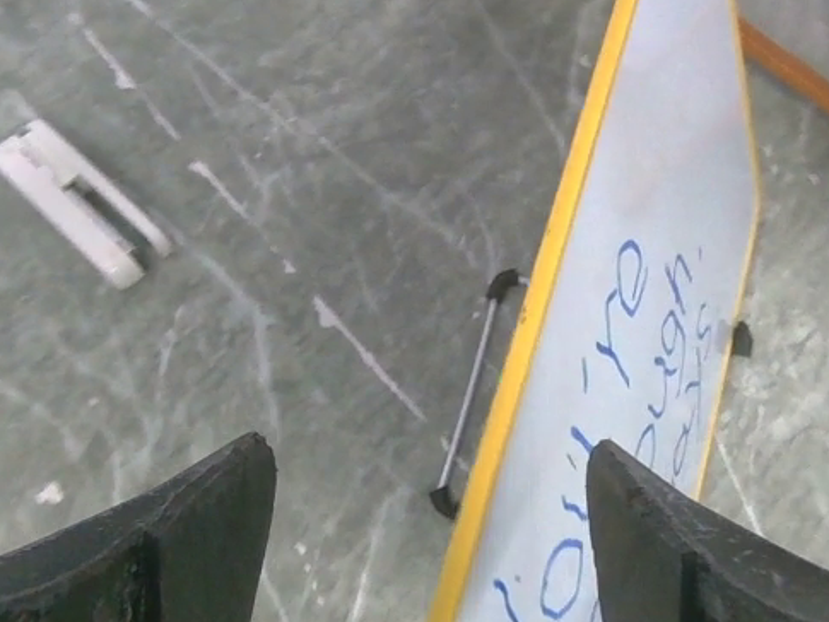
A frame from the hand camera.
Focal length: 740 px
(1) Would a 16 inches advance of the TCP along its approach vector fall short of the small white block at (x=70, y=202)? Answer in JSON.
Solution: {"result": false}
(2) distance camera the whiteboard at (x=643, y=337)
Give it in inches. A rough figure will do. Answer in JSON.
Solution: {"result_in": 12}
(3) Which way is the small white block at (x=70, y=202) from the fingertips, left or right, and how far? Give it in inches. A rough figure will do. Answer in JSON. Count right as positive.
Solution: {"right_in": -8}
(4) Which side of the fingers is the whiteboard at (x=643, y=337) on, and how far over? Give it in inches. A rough figure will do. Answer in JSON. Positive means right.
Solution: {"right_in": 3}
